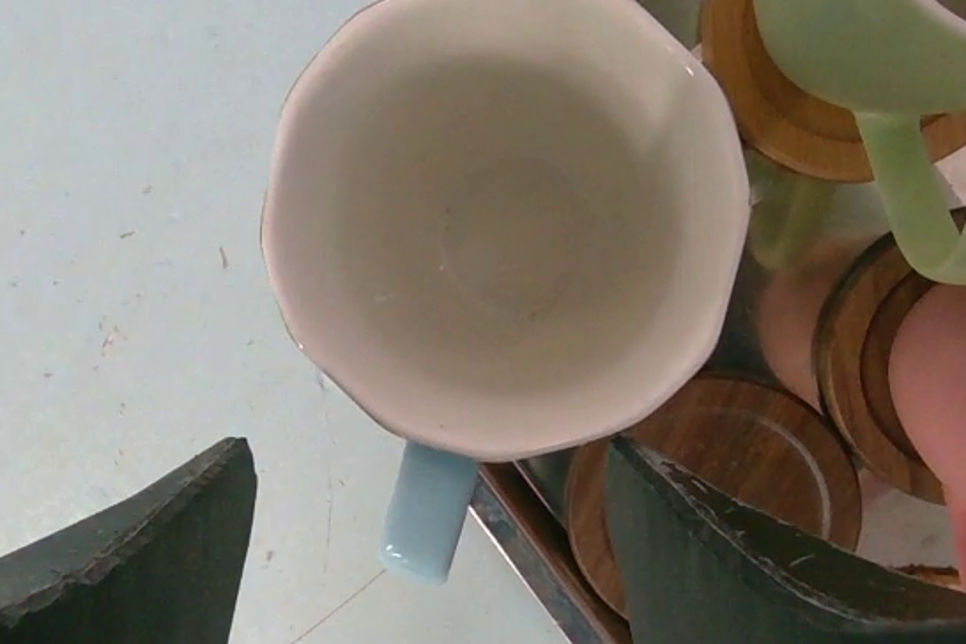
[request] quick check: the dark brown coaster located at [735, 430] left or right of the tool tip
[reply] It's right for the dark brown coaster located at [735, 430].
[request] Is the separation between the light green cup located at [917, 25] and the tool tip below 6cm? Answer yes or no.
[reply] no
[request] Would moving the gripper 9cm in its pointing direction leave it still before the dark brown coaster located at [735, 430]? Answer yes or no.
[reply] no
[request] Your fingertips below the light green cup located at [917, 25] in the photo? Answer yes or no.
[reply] Yes.
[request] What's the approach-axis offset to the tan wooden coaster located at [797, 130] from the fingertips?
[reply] Looks like 10.9cm.
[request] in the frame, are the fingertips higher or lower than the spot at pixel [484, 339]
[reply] In the frame, the fingertips appear lower than the spot at pixel [484, 339].
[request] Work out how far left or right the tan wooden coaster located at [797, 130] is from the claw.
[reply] 10.6cm right, approximately.
